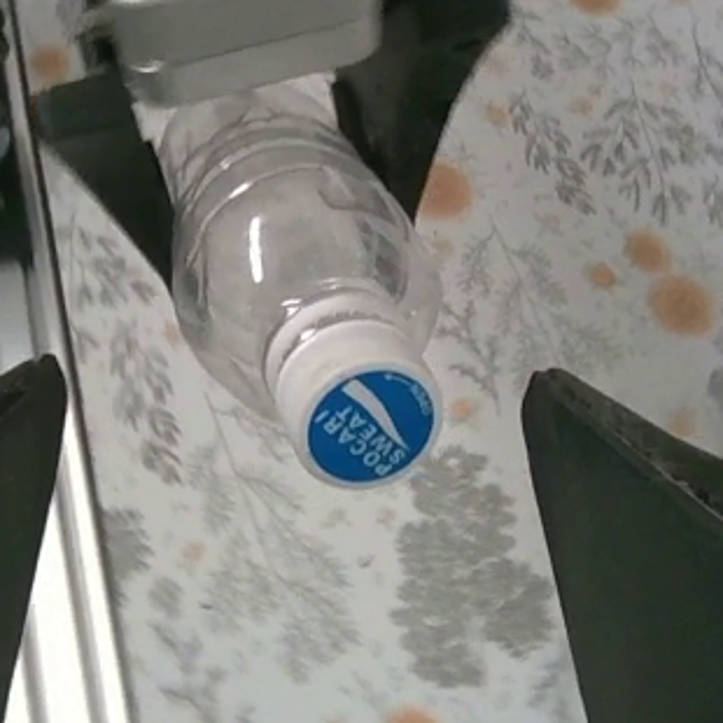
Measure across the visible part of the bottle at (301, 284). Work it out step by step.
Actual size ≈ 5.8 cm
Opposite edges: (202, 359), (399, 211)
Apparent size = √((399 − 202)² + (359 − 211)²) = 246 px
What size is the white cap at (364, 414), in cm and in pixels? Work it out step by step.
Actual size ≈ 3.3 cm
Opposite edges: (318, 327), (398, 477)
Apparent size = √((398 − 318)² + (477 − 327)²) = 170 px
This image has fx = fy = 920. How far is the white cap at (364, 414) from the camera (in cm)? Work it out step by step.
Distance from the camera = focal length × actual size ÷ apparent size = 920 × 3.3 ÷ 170 = 17.9 cm
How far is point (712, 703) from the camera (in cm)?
8.0
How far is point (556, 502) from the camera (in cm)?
12.9
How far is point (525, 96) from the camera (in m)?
0.659
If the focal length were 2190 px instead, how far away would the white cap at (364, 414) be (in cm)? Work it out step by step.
Distance from the camera = focal length × actual size ÷ apparent size = 2190 × 3.3 ÷ 170 = 42.5 cm
